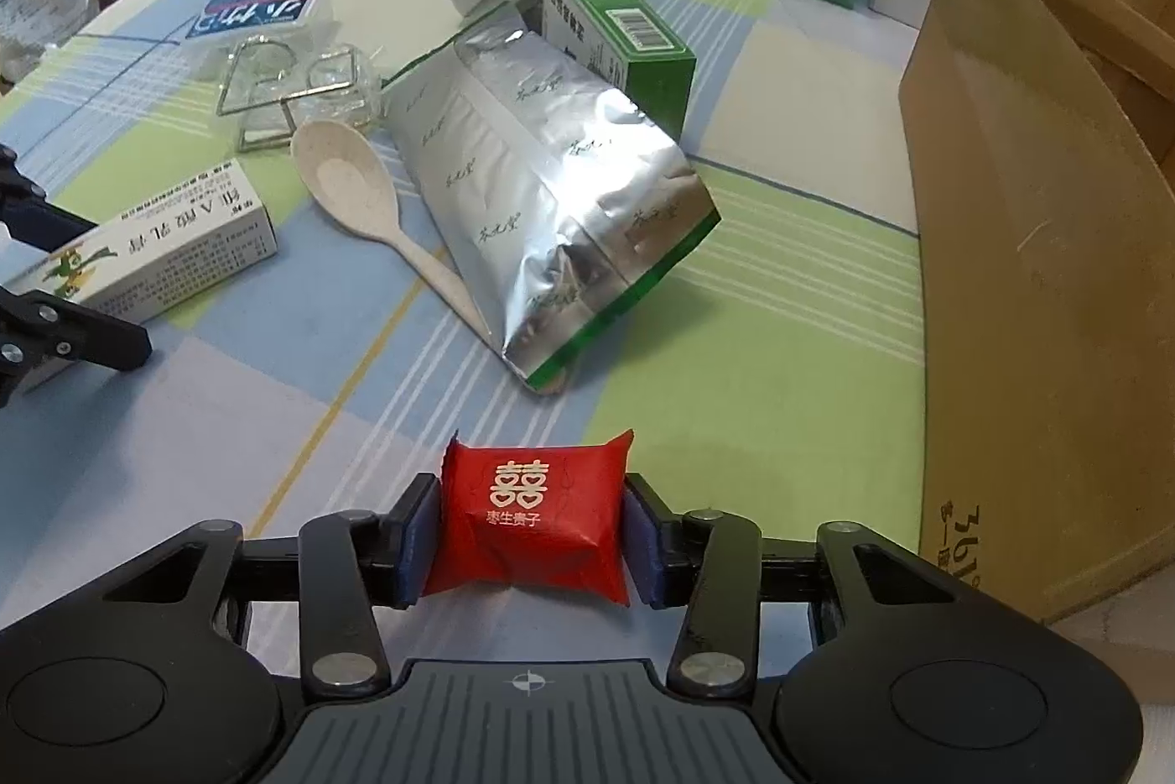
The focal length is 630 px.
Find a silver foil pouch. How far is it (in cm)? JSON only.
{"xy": [559, 197], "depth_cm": 20.0}
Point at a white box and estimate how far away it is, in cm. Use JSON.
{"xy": [186, 239], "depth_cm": 21.1}
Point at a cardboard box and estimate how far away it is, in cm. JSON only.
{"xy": [596, 19], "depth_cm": 25.4}
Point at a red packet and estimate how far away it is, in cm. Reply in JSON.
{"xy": [522, 516], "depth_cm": 12.4}
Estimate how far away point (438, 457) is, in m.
0.200
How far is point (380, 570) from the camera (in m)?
0.090
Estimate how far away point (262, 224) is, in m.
0.229
